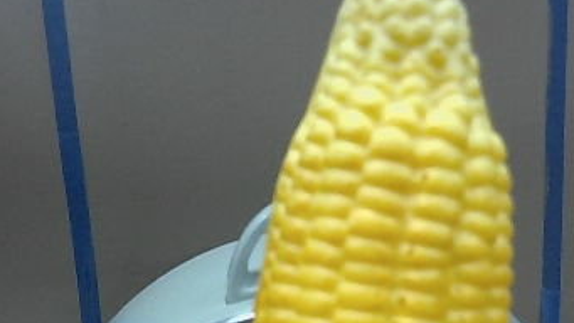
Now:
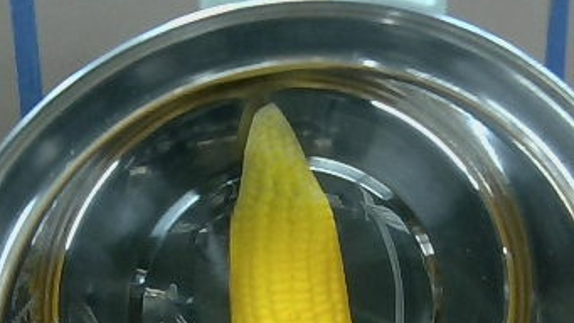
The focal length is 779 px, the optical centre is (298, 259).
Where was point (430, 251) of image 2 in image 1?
out of view
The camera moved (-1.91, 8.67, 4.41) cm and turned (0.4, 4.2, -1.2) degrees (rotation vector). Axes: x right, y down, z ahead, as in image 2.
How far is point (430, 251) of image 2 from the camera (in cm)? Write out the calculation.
Same point in image 1: out of view, so can't triangulate
Depth ~ 32.0 cm
